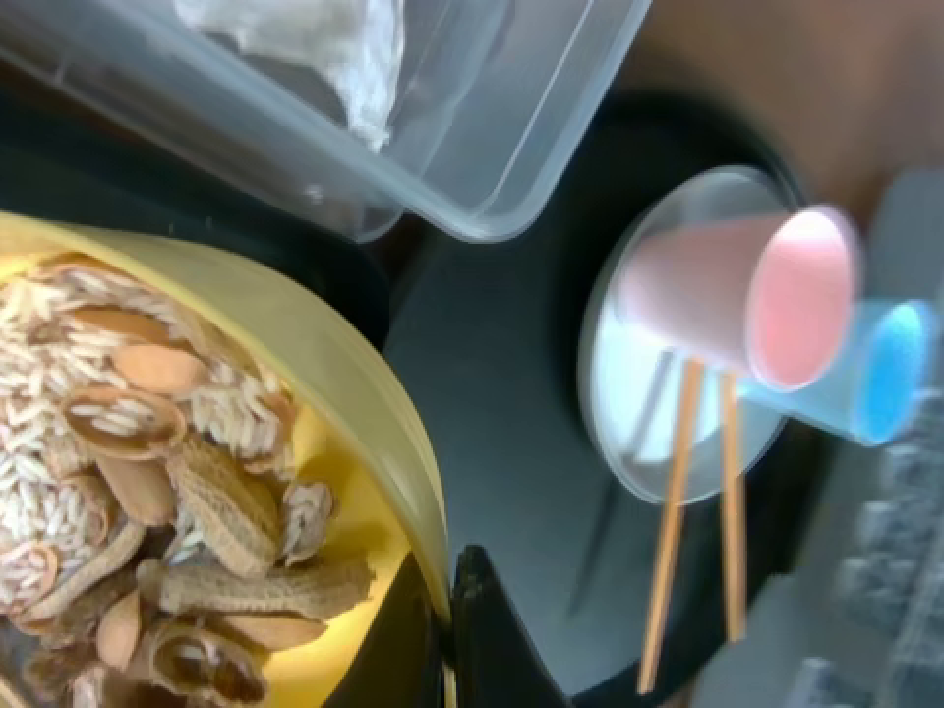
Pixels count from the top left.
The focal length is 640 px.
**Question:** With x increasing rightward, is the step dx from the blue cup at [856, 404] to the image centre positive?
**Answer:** no

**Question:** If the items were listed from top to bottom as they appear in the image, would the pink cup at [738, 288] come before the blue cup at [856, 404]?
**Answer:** yes

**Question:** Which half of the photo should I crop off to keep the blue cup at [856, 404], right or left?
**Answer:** left

